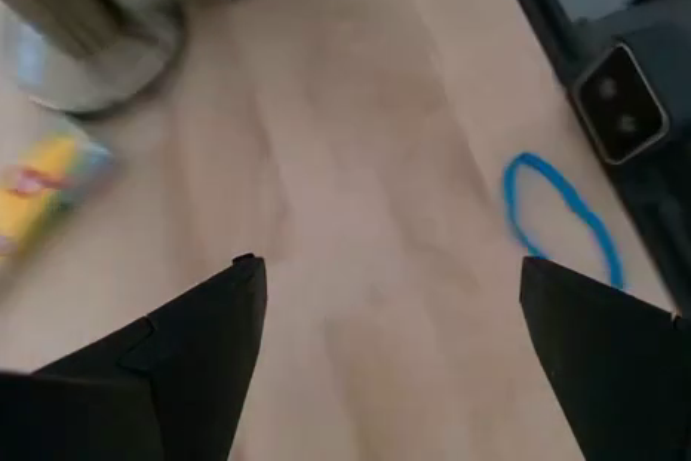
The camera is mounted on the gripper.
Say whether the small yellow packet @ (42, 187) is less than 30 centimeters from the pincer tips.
yes

